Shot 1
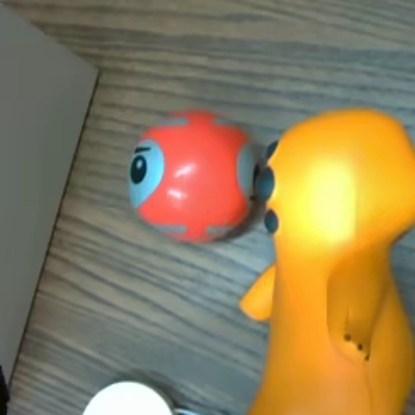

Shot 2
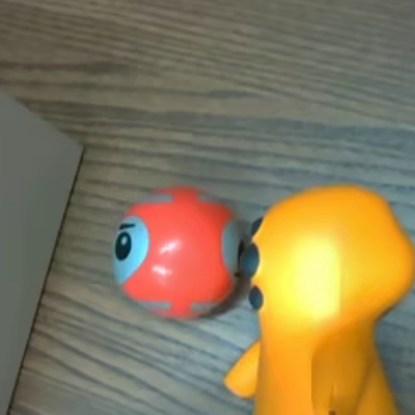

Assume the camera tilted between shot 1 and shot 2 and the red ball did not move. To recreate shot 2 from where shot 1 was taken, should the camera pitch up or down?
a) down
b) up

b

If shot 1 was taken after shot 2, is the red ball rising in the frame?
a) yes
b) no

a

